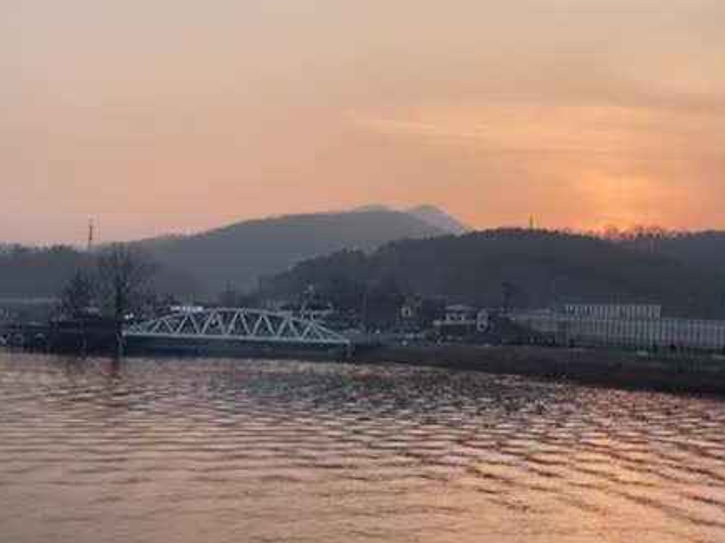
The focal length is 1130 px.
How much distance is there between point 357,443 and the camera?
27.0m

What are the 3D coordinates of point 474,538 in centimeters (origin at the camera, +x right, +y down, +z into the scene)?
(154, 370, 1565)

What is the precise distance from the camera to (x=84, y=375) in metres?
58.4

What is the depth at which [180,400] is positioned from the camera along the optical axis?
39996mm

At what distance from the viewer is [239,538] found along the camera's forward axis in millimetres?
15108

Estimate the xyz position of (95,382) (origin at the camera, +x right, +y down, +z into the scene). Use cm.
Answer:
(-1231, 512, 5185)

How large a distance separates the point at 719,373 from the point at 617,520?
4348cm

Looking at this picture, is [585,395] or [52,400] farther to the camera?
[585,395]

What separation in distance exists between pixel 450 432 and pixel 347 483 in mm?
11144

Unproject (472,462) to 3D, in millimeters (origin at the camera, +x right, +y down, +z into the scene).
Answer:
(2333, 4053, 24056)

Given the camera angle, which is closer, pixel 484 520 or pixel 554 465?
pixel 484 520

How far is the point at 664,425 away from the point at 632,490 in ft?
51.1

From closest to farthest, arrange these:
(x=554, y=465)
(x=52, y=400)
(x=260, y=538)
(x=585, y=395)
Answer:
(x=260, y=538), (x=554, y=465), (x=52, y=400), (x=585, y=395)

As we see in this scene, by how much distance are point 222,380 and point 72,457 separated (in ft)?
110

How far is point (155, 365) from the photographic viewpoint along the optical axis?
76.5 m

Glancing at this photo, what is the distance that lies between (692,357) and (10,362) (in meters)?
43.2

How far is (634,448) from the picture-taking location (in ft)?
91.0

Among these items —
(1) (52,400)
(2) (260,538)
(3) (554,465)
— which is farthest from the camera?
(1) (52,400)

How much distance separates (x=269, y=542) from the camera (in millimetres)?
14964

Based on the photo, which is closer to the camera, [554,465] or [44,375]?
[554,465]

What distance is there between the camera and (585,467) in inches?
939

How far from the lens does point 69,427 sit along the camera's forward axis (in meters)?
28.7

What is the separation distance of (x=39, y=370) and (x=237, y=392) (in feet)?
70.4
